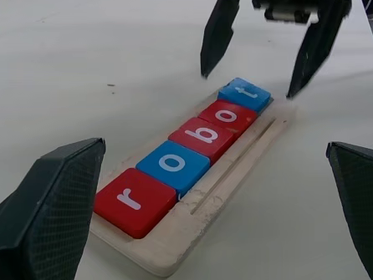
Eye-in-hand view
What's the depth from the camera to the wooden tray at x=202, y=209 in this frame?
Roughly 174 mm.
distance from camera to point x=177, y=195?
I'd say 175 mm.
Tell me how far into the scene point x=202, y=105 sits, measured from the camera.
Looks like 266 mm.
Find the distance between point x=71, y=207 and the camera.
Around 76 mm.
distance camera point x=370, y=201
It's 79 mm away.
